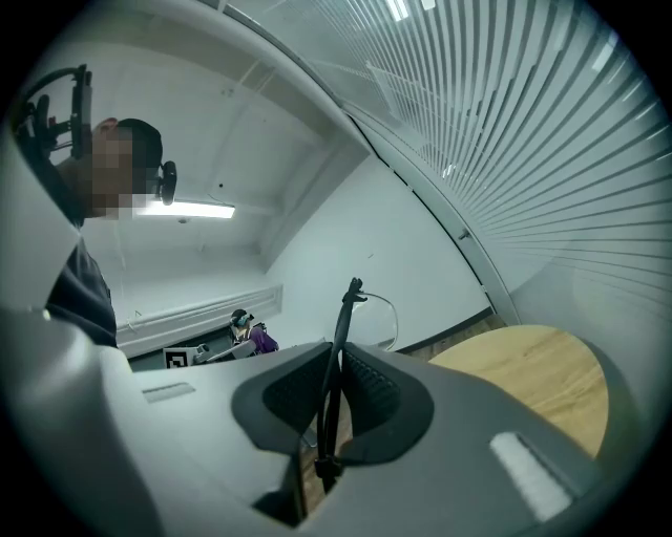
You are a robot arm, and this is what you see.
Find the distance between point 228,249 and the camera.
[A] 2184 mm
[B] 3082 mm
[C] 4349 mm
[B]
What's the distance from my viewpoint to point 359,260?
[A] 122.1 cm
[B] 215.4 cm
[B]
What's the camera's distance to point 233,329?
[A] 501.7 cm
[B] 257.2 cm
[B]
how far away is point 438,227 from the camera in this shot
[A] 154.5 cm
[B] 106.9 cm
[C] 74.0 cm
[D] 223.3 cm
[A]
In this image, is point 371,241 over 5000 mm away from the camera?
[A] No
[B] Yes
[A]
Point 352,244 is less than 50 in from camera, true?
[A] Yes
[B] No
[B]
